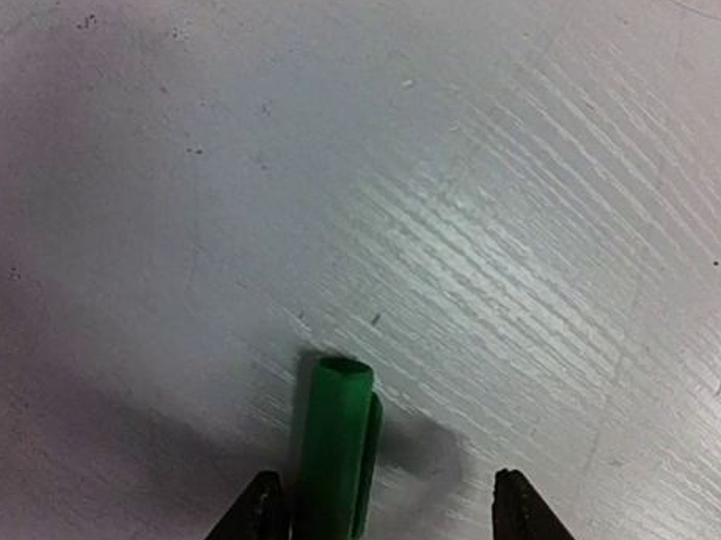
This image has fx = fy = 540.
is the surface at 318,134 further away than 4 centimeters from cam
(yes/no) yes
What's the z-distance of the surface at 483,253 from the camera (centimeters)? 10.0
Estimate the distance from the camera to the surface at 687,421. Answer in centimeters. 11.5
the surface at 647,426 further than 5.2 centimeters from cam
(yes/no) yes
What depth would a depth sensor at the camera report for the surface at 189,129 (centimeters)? 8.9
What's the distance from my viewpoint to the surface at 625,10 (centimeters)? 9.8
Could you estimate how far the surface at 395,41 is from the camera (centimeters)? 9.2
